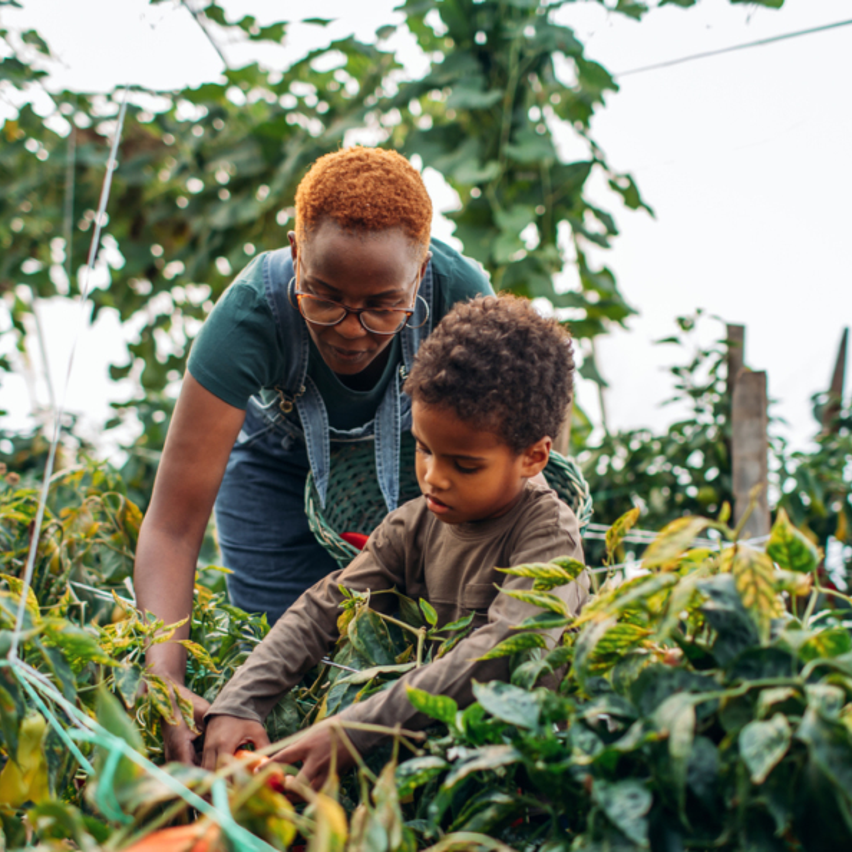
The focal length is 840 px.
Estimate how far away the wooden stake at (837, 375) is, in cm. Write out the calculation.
Endpoints: (844, 327), (829, 434)
Actual size ~ 27.9 cm
Size in the image = sqrt((844 - 829)**2 + (434 - 327)**2) = 108 px
Depth = focal length * actual size / size in the image = 840 * 27.9 / 108 = 217.0 cm
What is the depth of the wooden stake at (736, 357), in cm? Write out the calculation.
Endpoints: (729, 323), (730, 390)
Actual size ~ 15.9 cm
Size in the image = sqrt((730 - 729)**2 + (390 - 323)**2) = 67 px
Depth = focal length * actual size / size in the image = 840 * 15.9 / 67 = 199.3 cm
